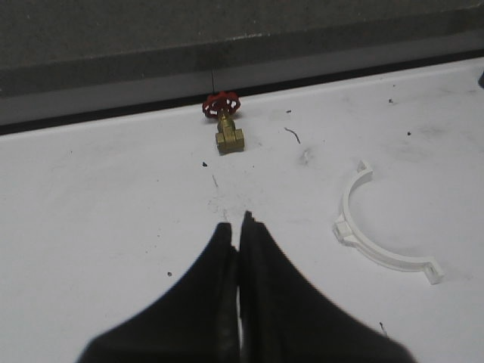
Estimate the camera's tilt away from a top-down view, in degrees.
Around 37°.
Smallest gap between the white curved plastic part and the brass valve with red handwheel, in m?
Around 0.134 m.
